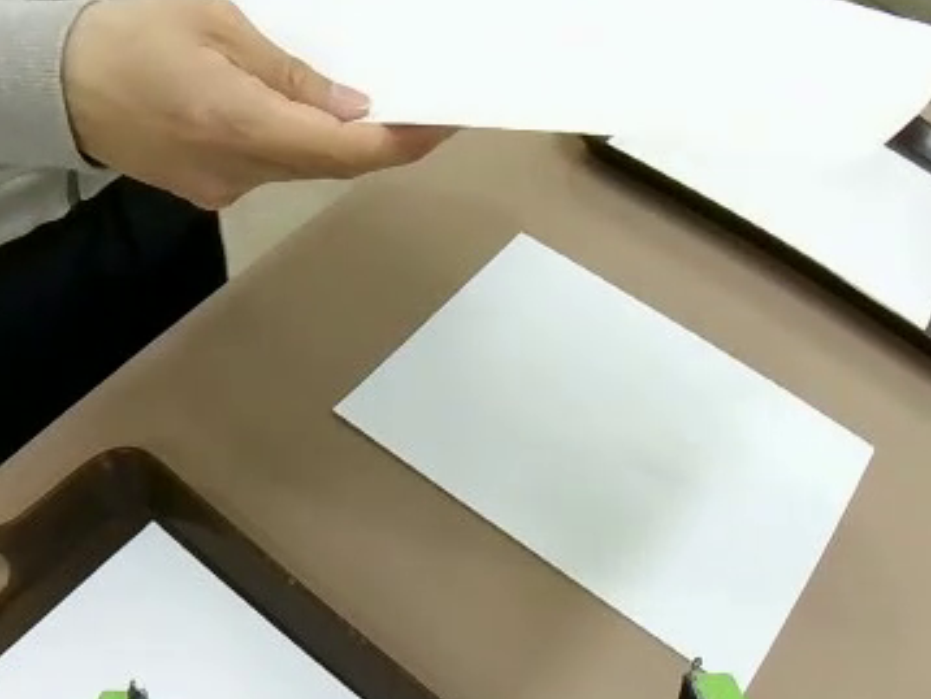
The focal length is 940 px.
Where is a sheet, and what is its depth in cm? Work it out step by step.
Position in the image: (687, 489)
Opposite edges: (427, 323), (809, 570)
Size in pixels = √((809 - 427)² + (570 - 323)²) = 455 px
Actual size ≈ 29.4 cm
Distance = focal length × actual size / size in pixels = 940 × 29.4 / 455 = 60.7 cm
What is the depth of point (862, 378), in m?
0.61
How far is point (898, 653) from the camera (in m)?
0.50
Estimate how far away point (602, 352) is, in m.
0.62
